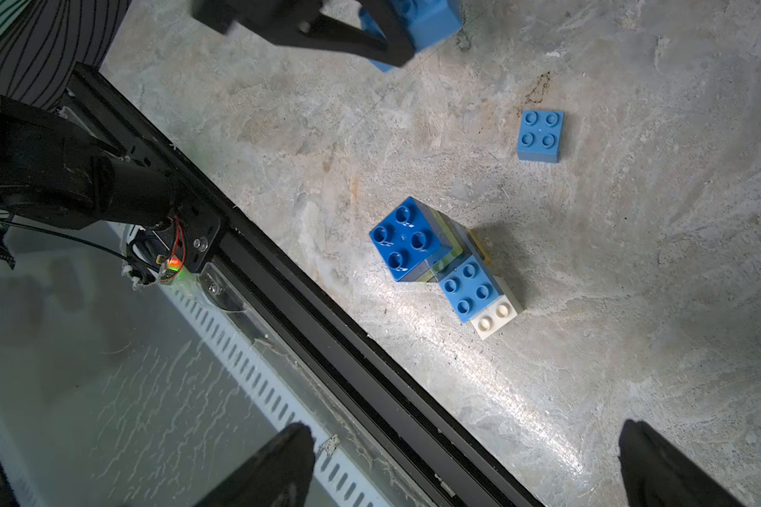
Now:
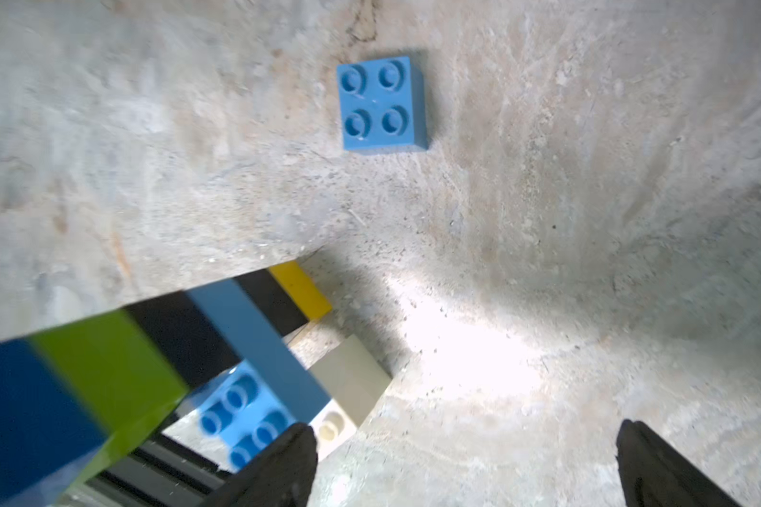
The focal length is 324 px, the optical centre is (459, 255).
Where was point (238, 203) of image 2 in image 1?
[437, 173]
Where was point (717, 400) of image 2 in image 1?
[719, 350]
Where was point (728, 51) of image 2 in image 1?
[742, 139]
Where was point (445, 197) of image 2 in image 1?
[561, 190]
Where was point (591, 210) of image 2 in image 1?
[649, 212]
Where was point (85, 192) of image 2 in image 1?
[348, 152]
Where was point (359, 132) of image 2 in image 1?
[527, 143]
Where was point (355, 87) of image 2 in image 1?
[531, 121]
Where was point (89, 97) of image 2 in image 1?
[372, 105]
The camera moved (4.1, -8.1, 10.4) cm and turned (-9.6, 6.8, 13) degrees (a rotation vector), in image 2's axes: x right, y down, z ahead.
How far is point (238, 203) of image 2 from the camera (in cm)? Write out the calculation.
In image 1: (437, 173)
Lens distortion: small
With the camera's turn undone = (437, 173) rotated by (9.6, -6.8, -13) degrees = (370, 123)
Parallax in x = 370 - 238 = 132 px
Pixels from centre = 370 - 459 = -89 px
Depth = (focal length * move right - pixels from centre * move ahead) / parallax = (324 * 4.1 - (-89) * 10.4) / 132 = (1328.4 - (-925.6)) / 132 = 2254 / 132 = 17.1 cm
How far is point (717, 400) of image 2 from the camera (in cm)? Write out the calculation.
In image 1: (719, 350)
Lens distortion: small, but non-square pixels can throw off triangulation
Depth ≈ 15.2 cm
